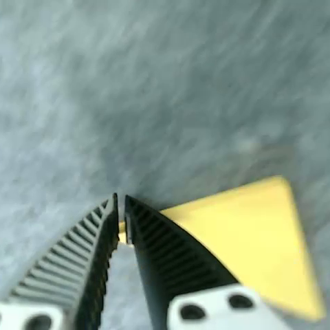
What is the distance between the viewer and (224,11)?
0.102m

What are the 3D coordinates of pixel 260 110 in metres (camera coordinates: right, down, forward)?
(0.034, -0.020, 0.115)

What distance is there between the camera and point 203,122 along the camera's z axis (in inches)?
4.53

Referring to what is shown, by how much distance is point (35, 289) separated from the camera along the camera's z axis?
80 millimetres

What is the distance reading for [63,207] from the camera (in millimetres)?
130

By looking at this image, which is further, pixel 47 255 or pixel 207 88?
pixel 207 88

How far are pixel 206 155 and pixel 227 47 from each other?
3.9cm

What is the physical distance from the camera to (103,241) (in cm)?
10.1

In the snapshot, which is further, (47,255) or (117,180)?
(117,180)

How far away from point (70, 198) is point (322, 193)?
0.101 m

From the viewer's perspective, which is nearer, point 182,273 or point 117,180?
point 182,273

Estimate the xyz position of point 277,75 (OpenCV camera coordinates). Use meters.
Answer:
(0.039, -0.031, 0.110)

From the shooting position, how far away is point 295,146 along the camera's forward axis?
0.392 ft

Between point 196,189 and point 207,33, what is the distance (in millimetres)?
57

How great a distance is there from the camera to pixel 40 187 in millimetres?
128

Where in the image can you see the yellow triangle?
[254,233]

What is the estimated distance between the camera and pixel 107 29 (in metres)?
0.104

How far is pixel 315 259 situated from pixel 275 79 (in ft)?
0.257
